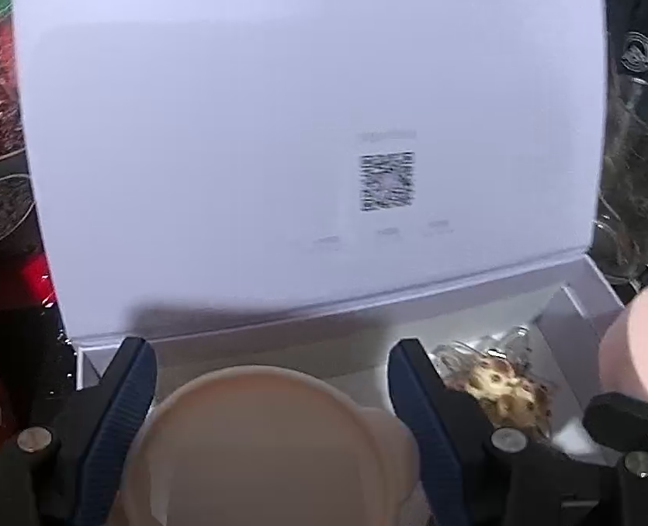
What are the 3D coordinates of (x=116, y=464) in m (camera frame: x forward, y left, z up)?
(0.083, 0.040, -0.042)

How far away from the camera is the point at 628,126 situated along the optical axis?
20.6 cm

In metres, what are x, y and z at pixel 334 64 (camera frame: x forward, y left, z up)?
(0.136, -0.004, 0.060)

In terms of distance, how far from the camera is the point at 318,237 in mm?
156

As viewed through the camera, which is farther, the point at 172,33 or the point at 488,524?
the point at 172,33

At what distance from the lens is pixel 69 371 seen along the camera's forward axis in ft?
0.65

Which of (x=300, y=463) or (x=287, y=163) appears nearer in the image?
(x=300, y=463)

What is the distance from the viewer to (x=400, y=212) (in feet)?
0.53

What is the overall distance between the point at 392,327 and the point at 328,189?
0.07m

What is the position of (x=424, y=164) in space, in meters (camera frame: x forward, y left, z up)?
(0.158, -0.035, 0.033)

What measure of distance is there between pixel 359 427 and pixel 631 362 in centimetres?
7.7

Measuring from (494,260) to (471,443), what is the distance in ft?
0.38

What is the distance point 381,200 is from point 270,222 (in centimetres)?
3.8

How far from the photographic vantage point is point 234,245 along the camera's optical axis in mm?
148

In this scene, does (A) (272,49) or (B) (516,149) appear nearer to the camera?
(A) (272,49)

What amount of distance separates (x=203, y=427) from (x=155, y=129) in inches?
3.31

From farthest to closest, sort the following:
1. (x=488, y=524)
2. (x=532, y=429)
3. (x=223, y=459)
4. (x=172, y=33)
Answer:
(x=532, y=429) → (x=172, y=33) → (x=223, y=459) → (x=488, y=524)

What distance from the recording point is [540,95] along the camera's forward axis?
0.16 meters

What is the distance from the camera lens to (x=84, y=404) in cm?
8.6

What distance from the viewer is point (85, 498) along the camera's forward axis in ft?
0.22

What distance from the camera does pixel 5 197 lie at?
15.8 cm

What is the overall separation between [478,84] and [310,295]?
95mm

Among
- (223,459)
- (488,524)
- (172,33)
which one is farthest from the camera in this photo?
(172,33)
